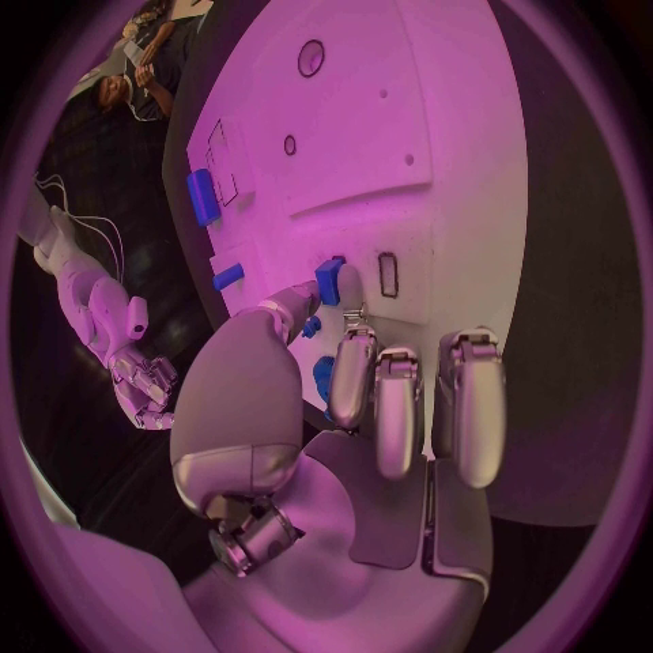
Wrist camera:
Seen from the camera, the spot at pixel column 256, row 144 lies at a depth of 12.5 centimeters.
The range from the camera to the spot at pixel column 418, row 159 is 7.0 centimeters.
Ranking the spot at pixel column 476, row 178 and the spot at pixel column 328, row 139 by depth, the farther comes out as the spot at pixel column 328, row 139.
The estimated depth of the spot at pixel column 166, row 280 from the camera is 84.3 centimeters.
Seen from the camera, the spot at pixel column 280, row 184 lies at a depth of 12.6 centimeters.
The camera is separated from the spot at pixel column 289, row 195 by 12.6 centimeters.
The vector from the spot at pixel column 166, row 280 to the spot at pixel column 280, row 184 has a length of 118.8 centimeters.
